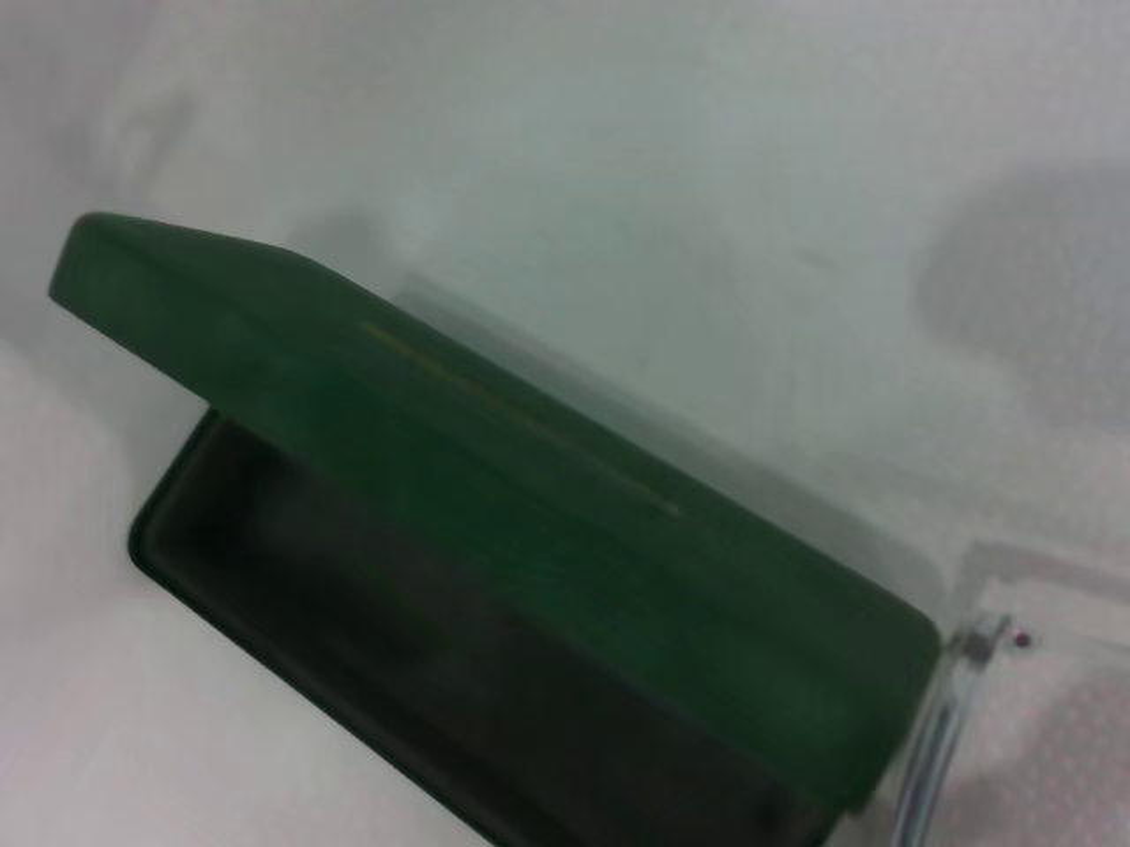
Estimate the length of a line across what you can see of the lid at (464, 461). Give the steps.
True span: about 14.8 cm
Endpoints: (77, 226), (905, 730)
Span in pixels = sqrt((905 - 77)^2 + (730 - 226)^2) = 969 px
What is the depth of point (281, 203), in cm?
26.1
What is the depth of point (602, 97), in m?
0.246
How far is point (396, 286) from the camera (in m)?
0.248
